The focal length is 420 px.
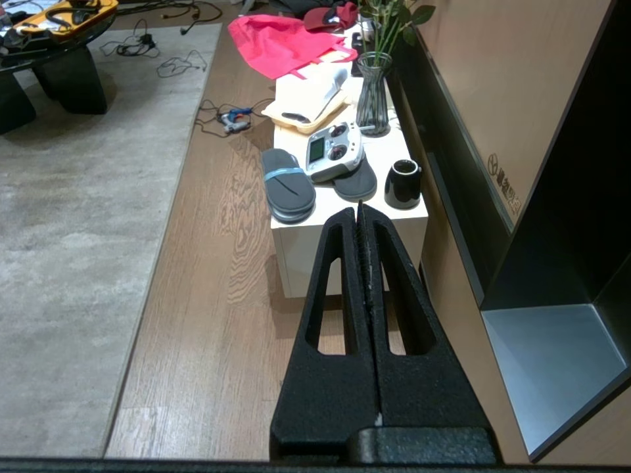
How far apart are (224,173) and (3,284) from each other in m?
0.879

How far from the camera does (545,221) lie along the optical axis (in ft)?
2.294

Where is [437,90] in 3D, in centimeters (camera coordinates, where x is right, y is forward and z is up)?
(30.6, 105.5, 36.9)

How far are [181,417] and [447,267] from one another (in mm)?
798

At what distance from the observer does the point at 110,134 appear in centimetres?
201.6

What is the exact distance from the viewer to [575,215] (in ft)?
2.289

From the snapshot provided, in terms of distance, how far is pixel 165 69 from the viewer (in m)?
2.416

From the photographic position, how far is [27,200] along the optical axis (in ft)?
5.649

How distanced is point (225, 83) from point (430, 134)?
147.9cm

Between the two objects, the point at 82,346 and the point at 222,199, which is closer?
the point at 82,346

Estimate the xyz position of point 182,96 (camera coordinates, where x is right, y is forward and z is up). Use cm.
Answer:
(-70.7, 221.9, 74.3)

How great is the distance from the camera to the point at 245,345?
1.239 metres

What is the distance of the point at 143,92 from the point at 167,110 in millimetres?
259

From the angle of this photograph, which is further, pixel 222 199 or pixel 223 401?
pixel 222 199

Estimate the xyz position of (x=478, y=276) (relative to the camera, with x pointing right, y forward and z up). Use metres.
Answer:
(0.349, 0.898, -0.084)

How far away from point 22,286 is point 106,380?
529 millimetres

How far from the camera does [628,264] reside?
792mm

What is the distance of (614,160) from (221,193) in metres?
1.366

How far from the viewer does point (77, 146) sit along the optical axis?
1.962m

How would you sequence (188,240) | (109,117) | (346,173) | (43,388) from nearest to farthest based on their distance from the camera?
(346,173) → (43,388) → (188,240) → (109,117)

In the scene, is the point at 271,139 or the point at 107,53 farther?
the point at 107,53

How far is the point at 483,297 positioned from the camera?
0.842m

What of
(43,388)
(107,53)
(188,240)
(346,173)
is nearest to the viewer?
(346,173)
